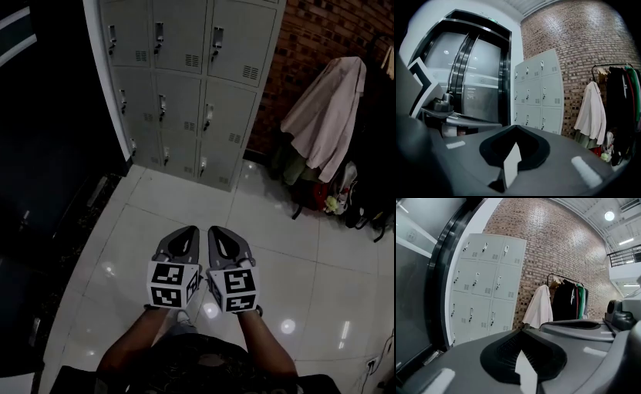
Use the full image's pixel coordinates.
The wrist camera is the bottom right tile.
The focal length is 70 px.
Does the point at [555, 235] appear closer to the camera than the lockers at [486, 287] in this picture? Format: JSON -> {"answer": false}
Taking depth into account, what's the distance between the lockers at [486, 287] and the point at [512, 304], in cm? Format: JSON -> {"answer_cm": 37}
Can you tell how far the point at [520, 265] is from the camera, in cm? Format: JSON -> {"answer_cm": 87}
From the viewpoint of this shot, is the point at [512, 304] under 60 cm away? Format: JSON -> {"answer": false}
